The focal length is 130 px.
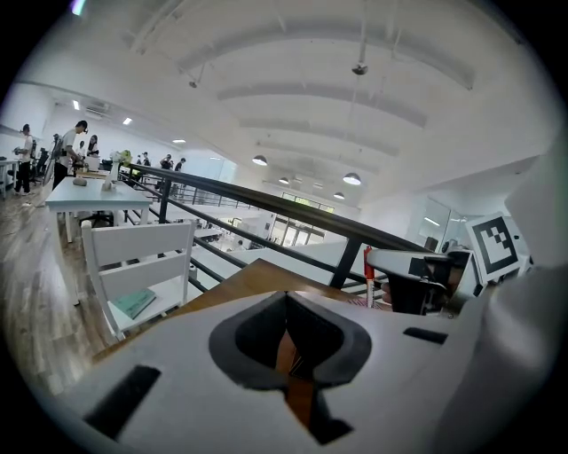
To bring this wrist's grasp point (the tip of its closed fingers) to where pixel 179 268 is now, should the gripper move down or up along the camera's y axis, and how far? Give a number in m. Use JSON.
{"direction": "down", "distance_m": 0.115}

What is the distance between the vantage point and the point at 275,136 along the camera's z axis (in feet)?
13.147

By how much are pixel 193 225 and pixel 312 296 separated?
0.499 m

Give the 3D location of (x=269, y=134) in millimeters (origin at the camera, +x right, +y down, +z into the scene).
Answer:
(-443, -3082, 4004)

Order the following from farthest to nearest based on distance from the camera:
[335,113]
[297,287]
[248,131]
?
[248,131], [335,113], [297,287]

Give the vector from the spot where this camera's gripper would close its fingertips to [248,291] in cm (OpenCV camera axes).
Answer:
(-10.7, 13.7, 24.6)

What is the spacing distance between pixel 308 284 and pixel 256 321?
0.475 meters

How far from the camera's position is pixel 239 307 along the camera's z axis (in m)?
0.074

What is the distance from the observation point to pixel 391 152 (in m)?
2.843

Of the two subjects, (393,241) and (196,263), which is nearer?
(393,241)

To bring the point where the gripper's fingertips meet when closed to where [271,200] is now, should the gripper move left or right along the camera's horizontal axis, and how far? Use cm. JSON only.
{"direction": "left", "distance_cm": 6.1}

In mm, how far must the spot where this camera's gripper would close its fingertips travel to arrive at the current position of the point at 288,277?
419

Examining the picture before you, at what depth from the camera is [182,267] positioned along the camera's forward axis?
448 mm

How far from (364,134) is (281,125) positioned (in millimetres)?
2352

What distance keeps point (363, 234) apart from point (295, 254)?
31.6 cm

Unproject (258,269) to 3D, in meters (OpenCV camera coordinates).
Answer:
(-0.092, 0.169, 0.498)

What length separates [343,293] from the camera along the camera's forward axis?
47.5cm

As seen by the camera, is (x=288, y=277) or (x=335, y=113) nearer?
(x=288, y=277)

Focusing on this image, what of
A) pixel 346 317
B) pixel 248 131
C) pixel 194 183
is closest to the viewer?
pixel 346 317

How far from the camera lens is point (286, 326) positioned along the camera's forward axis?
0.096m

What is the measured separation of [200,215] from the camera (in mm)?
800

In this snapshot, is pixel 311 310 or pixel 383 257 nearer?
pixel 311 310

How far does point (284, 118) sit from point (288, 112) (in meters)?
0.281

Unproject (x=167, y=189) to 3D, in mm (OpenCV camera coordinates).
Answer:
(-939, -295, 875)

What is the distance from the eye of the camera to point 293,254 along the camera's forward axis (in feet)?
2.077

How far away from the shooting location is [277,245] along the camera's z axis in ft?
2.158

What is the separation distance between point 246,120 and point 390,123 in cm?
395.2
